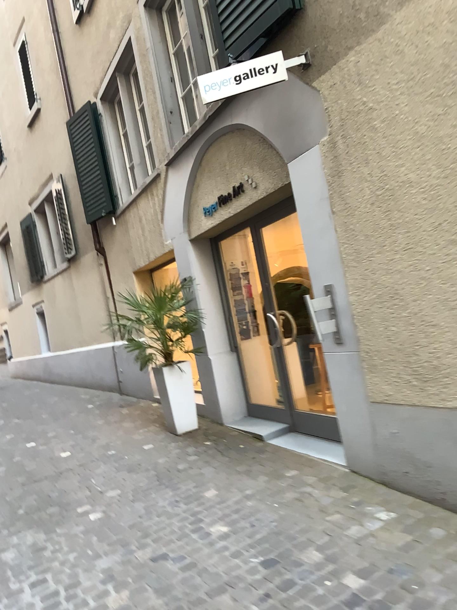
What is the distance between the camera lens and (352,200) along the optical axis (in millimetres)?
3053

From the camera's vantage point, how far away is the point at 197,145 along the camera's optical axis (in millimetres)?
4816

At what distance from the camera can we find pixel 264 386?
16.3 feet

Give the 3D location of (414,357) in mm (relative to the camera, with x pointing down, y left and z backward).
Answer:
(300, -1023, -2832)

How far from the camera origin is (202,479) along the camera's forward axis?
3.85 metres

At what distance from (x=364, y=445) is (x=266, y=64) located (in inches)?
98.0

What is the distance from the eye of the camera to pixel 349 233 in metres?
3.12

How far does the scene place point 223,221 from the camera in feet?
14.9

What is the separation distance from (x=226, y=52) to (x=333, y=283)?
6.03 ft

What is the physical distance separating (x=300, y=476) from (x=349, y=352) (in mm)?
952

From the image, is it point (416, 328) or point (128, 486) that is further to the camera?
point (128, 486)

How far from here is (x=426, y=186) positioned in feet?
8.39

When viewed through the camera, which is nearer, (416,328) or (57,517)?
(416,328)

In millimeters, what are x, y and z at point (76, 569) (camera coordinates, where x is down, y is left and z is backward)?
(1472, 848, -2832)

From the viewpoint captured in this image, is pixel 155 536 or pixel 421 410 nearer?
pixel 421 410

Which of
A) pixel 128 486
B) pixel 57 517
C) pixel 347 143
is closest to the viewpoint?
pixel 347 143

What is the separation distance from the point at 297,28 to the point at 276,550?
3.08m

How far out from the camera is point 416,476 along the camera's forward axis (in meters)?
2.92

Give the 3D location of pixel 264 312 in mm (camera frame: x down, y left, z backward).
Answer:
(82, -320, -4703)

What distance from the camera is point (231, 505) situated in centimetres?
329

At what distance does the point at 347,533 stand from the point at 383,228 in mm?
1656

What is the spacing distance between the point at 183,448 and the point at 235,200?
2301mm

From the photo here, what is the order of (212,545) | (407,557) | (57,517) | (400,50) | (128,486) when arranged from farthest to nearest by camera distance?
(128,486) > (57,517) > (212,545) > (400,50) > (407,557)
